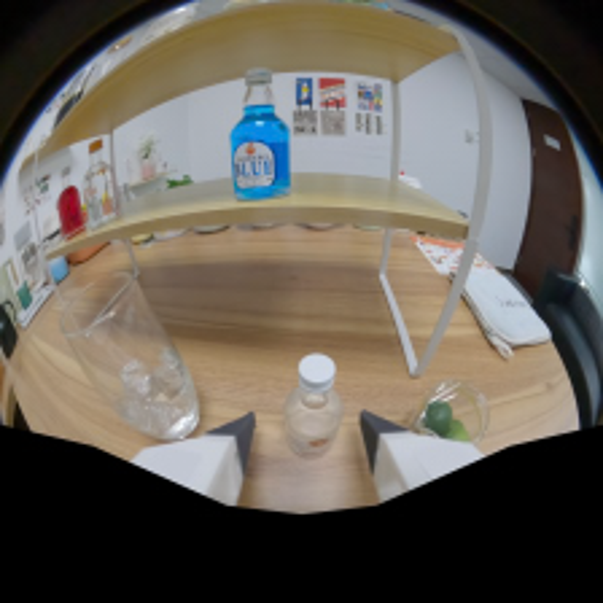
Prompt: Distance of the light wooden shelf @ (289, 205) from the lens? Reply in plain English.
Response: Measured from the camera, the light wooden shelf @ (289, 205) is 5.0in away.

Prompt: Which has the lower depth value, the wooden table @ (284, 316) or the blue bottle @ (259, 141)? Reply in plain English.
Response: Of the wooden table @ (284, 316) and the blue bottle @ (259, 141), the shallower in depth is the blue bottle.

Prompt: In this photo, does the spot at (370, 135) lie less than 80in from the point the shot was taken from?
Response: yes

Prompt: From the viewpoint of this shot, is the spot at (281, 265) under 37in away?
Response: yes

